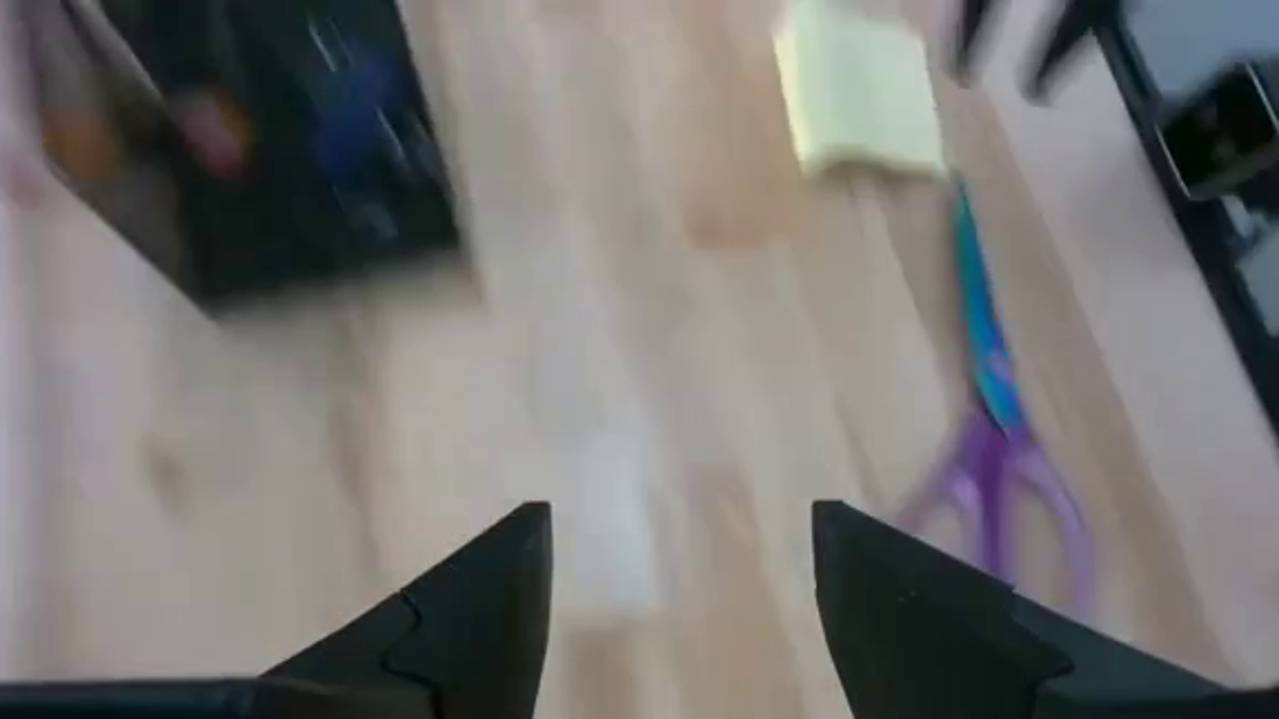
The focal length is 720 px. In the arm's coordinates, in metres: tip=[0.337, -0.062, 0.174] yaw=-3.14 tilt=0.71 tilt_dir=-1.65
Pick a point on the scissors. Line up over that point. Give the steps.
Scissors: pixel (995, 455)
Where the gripper would land: (613, 618)
Error right in the image ≈ 0.152 m
Error up in the image ≈ 0.063 m
Image right, in the arm's axes = (cos(yaw), sin(yaw)) = (cos(-3.14), sin(-3.14)) = (-1.000, -0.002)
Image up, in the arm's axes = (-sin(yaw), cos(yaw)) = (0.002, -1.000)
Move = error right × image right + error up × image up = 0.152 × (-1.000, -0.002) + 0.063 × (0.002, -1.000) = (-0.152, -0.063) m
Target = tip + move = (0.337, -0.062) + (-0.152, -0.063) = (0.185, -0.125) m
Distance to move = √((-0.152)² + (-0.063)²) = 0.165 m
Lined up to begin with (within 0.02 m)? 0.165 ≥ 0.02, so no
